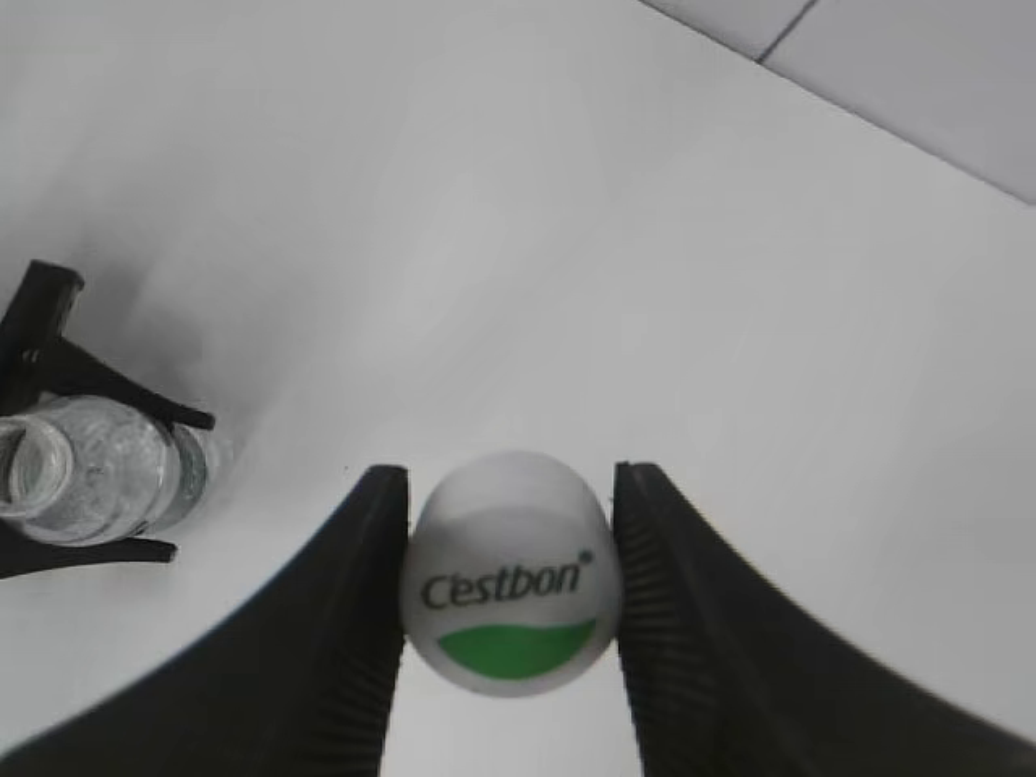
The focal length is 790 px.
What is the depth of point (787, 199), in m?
0.461
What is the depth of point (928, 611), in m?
0.434
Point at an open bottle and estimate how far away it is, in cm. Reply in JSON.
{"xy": [89, 473], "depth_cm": 29.5}
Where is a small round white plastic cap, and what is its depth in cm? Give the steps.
Position in the image: (513, 570)
Opposite edges: (510, 452), (510, 696)
Size in pixels = 696 - 452 = 244 px
Actual size: about 3.3 cm
Depth = focal length * actual size / size in pixels = 790 * 3.3 / 244 = 10.7 cm
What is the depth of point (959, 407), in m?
0.453
